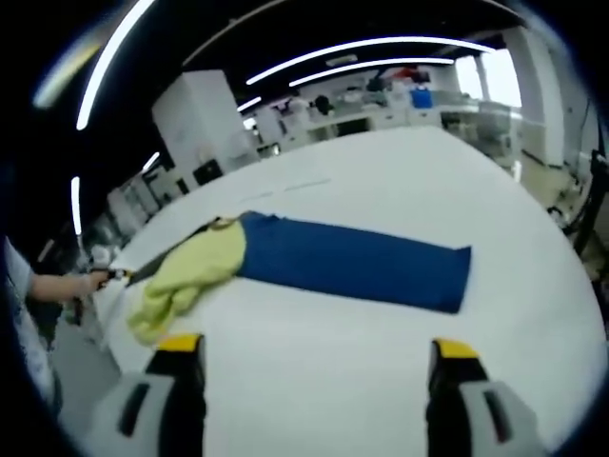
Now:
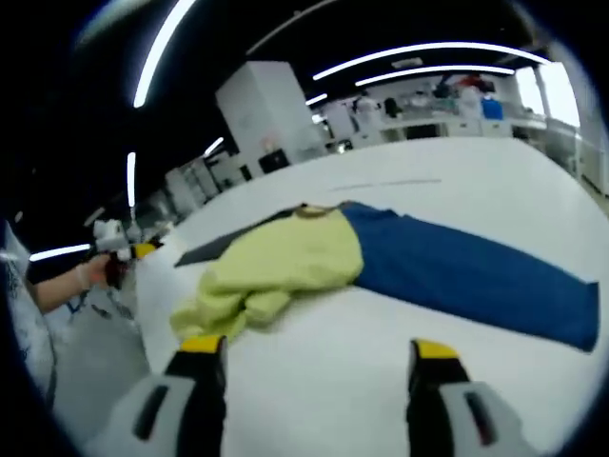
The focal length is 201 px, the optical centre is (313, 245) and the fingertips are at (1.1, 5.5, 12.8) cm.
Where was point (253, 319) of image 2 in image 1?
[177, 309]
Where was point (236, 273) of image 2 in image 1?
[166, 280]
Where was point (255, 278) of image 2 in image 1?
[176, 281]
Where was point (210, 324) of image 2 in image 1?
[153, 318]
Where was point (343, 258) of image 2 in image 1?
[228, 258]
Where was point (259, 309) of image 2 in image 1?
[180, 301]
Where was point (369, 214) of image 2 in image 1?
[260, 221]
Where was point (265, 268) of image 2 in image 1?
[183, 273]
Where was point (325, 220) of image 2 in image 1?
[229, 230]
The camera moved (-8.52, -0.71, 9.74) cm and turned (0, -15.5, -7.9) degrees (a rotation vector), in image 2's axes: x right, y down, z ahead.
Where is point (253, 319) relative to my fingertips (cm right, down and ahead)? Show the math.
In image 1: (177, 309)
Lens distortion: too large to triangulate
Estimated depth ≈ 20.5 cm
Right of the camera ≈ -6.7 cm
Down from the camera ≈ 8.2 cm
Offset = (right, down, depth) - fingertips = (-6.7, 8.2, 20.5) - (1.1, 5.5, 12.8) = (-7.8, 2.7, 7.7) cm
Is that point where the fingertips would close? no
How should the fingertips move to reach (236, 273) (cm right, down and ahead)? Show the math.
In image 1: (166, 280)
Lens distortion: large, but it mostly cancels out here
With the camera's turn undone = (166, 280) rotated by (0, 15.5, 7.9) degrees = (234, 261)
Shift in y = 261 - 273 = -12 px
Pixels from centre = 261 - 245 = 16 px
Depth = (focal length * move down - pixels from centre * move ahead) / shift = (201 * (-0.71) - 16 * 9.74) / (-12) = (-142.71 - 155.84) / (-12) = -298.55 / (-12) = 24.9 cm
Right of the camera ≈ -10.2 cm
Down from the camera ≈ 3.7 cm
Offset = (right, down, depth) - fingertips = (-10.2, 3.7, 24.9) - (1.1, 5.5, 12.8) = (-11.3, -1.8, 12.1) cm
Is that point where the fingertips would close? no
